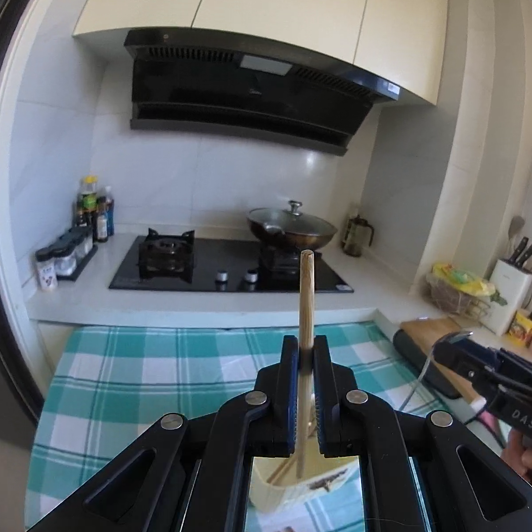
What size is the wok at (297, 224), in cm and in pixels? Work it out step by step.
Physical span ≈ 30.4 cm
Edges: (248, 222), (335, 227)
Span in pixels = √((335 − 248)² + (227 − 222)²) = 87 px
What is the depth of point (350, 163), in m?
1.203
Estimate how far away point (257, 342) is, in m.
0.649
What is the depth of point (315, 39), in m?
0.581
